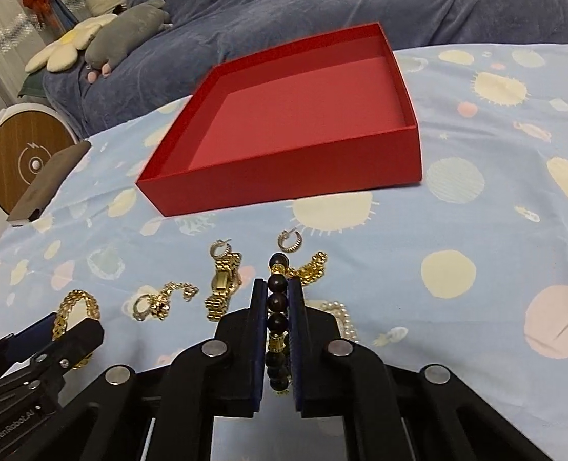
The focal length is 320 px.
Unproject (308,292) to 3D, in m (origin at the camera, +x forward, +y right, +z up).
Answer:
(0.197, 0.015, -0.039)

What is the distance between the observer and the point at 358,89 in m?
0.319

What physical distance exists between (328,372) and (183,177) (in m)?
0.211

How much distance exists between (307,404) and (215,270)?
0.570 feet

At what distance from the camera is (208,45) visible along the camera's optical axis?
0.805 m

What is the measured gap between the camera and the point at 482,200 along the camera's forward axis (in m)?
0.189

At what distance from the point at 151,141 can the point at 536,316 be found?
48.6 cm

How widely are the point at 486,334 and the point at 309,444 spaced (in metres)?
0.110

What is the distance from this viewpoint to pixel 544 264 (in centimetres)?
14.4

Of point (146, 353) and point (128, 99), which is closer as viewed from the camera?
point (146, 353)

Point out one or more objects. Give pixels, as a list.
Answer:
- dark beaded bracelet (278, 323)

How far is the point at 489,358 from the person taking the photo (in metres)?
0.131

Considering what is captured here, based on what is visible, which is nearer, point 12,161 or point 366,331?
point 366,331

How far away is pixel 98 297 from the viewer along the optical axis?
0.844 feet

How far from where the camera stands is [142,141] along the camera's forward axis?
1.441ft

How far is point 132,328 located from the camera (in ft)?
0.732

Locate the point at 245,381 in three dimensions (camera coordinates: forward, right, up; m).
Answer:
(0.071, -0.009, -0.037)

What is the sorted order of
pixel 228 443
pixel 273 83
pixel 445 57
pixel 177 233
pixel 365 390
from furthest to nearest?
pixel 273 83 > pixel 445 57 > pixel 177 233 > pixel 228 443 > pixel 365 390
